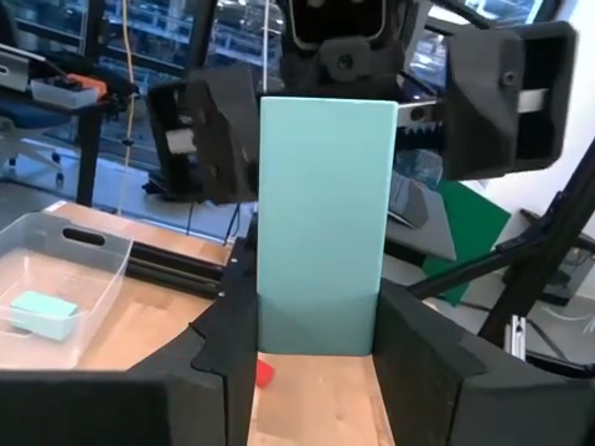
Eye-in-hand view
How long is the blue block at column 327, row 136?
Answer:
Around 0.063 meters
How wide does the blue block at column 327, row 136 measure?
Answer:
Around 0.031 meters
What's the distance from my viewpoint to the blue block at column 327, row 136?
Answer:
Around 0.093 meters
